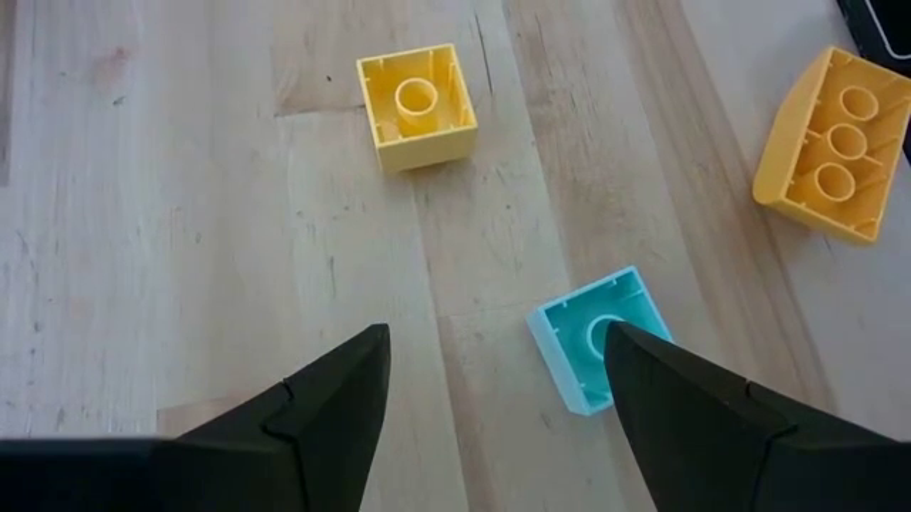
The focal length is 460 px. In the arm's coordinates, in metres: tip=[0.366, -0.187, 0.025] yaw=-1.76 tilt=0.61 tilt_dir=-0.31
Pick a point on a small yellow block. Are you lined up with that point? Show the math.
Small yellow block: at (414, 104)
Where the gripper would land if lowered vertically: (482, 351)
Offset right in the image ≈ -0.023 m
Offset up in the image ≈ 0.076 m
Image right, in the arm's axes = (cos(yaw), sin(yaw)) = (cos(-1.76), sin(-1.76)) = (-0.188, -0.982)
Image up, in the arm's axes = (-sin(yaw), cos(yaw)) = (0.982, -0.188)
Move = offset right · image right + offset up · image up = -0.023 · (-0.188, -0.982) + 0.076 · (0.982, -0.188) = (0.079, 0.008) m
Target = tip + move = (0.366, -0.187) + (0.079, 0.008) = (0.445, -0.179) m
Distance to move = √(0.079² + 0.008²) = 0.079 m
Lined up (within 0.02 m)? 0.079 ≥ 0.02, so no
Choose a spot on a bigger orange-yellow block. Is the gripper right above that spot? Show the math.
Bigger orange-yellow block: at (834, 142)
Where the gripper would land if lowered vertically: (482, 351)
Offset right in the image ≈ 0.116 m
Offset up in the image ≈ 0.067 m
Image right, in the arm's axes = (cos(yaw), sin(yaw)) = (cos(-1.76), sin(-1.76)) = (-0.188, -0.982)
Image up, in the arm's axes = (-sin(yaw), cos(yaw)) = (0.982, -0.188)
Move = offset right · image right + offset up · image up = 0.116 · (-0.188, -0.982) + 0.067 · (0.982, -0.188) = (0.044, -0.127) m
Target = tip + move = (0.366, -0.187) + (0.044, -0.127) = (0.410, -0.314) m
Distance to move = √(0.044² + (-0.127)²) = 0.134 m
Lined up (within 0.02 m)? 0.134 ≥ 0.02, so no
